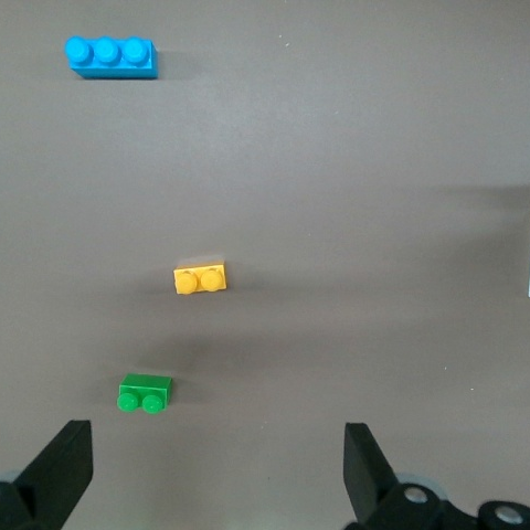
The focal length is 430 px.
**how far sideways is the green brick from the tool tip
In cm, please. A rough figure will do. Tell me briefly.**
Best guess: 13 centimeters to the left.

**If the hand keeps moving straight where it points, how far until the fingertips are level with the green brick? In cm, please. A rough figure will do. Tell me briefly.**
The green brick is 38 centimeters ahead.

**how far is the yellow block in front of gripper along the direction its pointing
In cm, please. A rough figure will do. Tell me briefly.**
The yellow block: 37 centimeters.

**side-to-side offset of the yellow block from fingertips
In cm, please. A rough figure will do. Tell me briefly.**
Roughly 6 centimeters to the left for the yellow block.

**To point my fingers straight at the yellow block, up or down in my image? Tell me briefly.**
Should be up.

